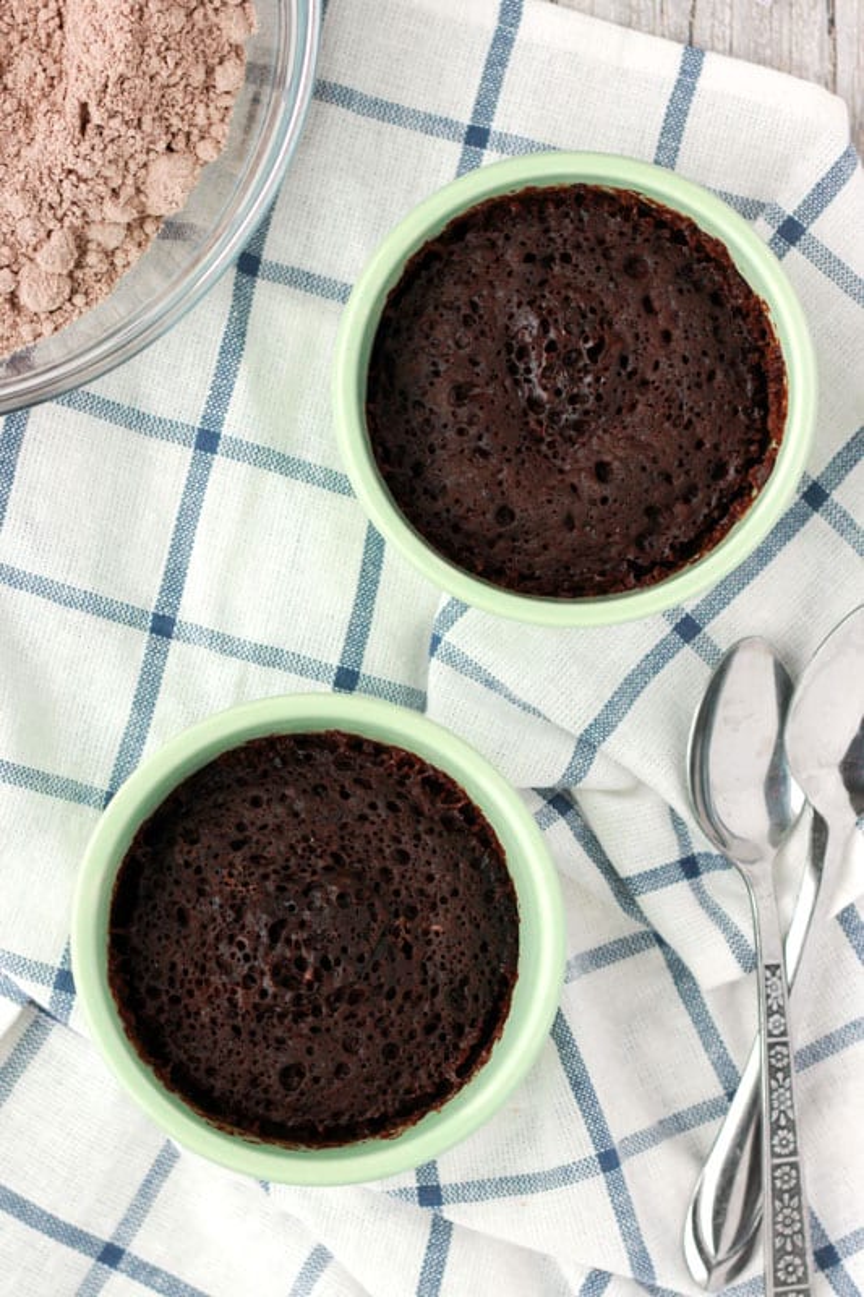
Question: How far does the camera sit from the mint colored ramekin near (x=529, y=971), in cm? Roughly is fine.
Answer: 41 cm.

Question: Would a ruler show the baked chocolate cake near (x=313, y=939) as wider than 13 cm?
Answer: Nope.

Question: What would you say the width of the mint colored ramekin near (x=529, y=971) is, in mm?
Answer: 95 mm.

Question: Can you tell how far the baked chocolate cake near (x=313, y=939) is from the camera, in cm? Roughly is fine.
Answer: 40 cm.

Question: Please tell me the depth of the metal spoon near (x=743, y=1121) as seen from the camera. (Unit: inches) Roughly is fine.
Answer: 18 in.

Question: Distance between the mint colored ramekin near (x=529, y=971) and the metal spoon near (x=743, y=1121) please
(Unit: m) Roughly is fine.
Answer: 0.08 m.

